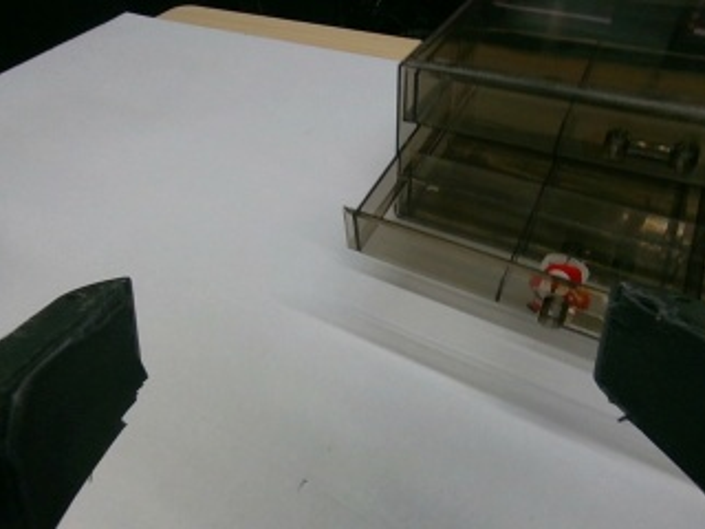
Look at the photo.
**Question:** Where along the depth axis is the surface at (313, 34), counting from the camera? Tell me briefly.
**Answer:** Around 21.8 inches.

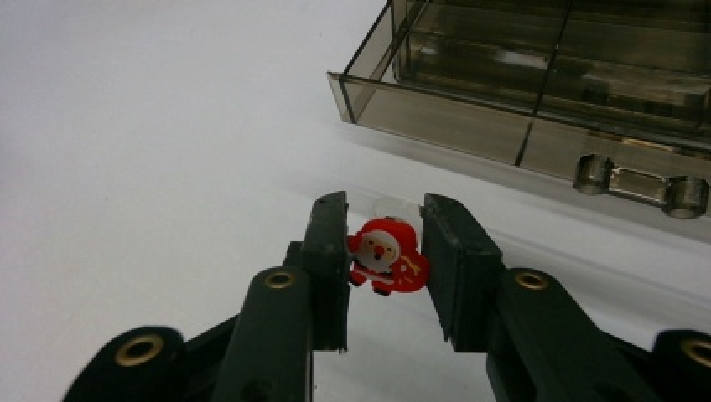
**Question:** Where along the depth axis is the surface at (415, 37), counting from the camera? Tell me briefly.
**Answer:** Around 7.7 inches.

